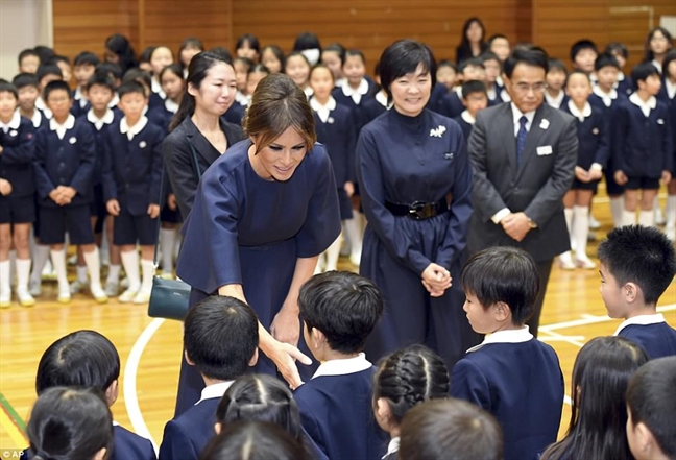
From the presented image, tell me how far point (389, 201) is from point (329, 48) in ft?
20.0

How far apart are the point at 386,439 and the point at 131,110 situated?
5263 millimetres

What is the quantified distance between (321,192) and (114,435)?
4.91ft

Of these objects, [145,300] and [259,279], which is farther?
[145,300]

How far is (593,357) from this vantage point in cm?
280

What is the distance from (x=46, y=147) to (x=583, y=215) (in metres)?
4.40

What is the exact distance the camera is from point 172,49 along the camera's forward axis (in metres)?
12.9

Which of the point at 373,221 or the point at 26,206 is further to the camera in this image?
the point at 26,206

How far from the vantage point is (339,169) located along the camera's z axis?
28.8ft

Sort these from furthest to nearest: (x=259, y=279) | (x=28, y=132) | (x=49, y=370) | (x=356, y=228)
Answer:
1. (x=356, y=228)
2. (x=28, y=132)
3. (x=259, y=279)
4. (x=49, y=370)

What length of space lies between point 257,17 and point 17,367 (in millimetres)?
8284

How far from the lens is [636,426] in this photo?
2.48 metres

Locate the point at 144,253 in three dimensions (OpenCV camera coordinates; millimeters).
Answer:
(-1458, 181, 8141)

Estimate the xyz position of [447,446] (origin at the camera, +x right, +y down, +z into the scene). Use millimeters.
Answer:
(218, 434, 2160)

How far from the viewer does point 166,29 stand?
1293 cm

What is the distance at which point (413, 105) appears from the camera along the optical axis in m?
4.79

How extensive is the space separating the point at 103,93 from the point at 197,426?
5732 mm

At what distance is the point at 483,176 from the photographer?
5.59m

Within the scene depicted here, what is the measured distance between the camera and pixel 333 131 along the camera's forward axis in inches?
346

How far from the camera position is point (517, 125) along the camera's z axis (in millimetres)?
5613

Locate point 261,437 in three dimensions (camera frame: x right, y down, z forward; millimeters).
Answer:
(-149, 404, 2105)

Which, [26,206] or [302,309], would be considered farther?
[26,206]

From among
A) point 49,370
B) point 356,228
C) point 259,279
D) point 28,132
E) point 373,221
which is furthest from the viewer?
point 356,228
